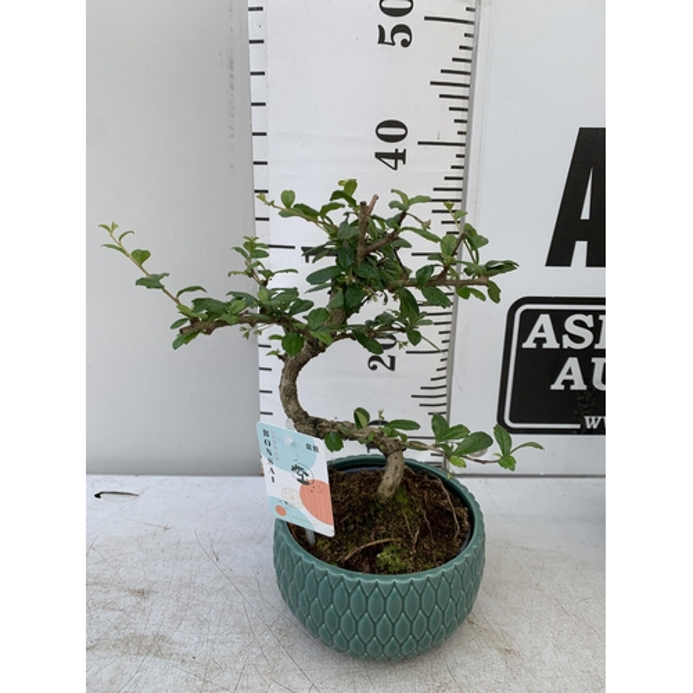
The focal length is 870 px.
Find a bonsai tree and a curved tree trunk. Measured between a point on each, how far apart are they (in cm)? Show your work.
Bonsai tree: at (343, 308), depth ≈ 63.2 cm
Curved tree trunk: at (333, 426), depth ≈ 67.6 cm
Difference across the image ≈ 9.0 cm
Depth difference = 67.6 - 63.2 = 4.4 cm
Distance = √(difference across the image² + depth difference²) = √(9.0² + 4.4²) = 10.0 cm
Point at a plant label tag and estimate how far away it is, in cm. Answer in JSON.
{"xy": [297, 478], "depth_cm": 65.0}
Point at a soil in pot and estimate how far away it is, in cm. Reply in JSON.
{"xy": [391, 524], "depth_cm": 67.9}
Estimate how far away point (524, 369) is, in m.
0.897
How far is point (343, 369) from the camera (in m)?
0.874
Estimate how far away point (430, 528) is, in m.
0.691
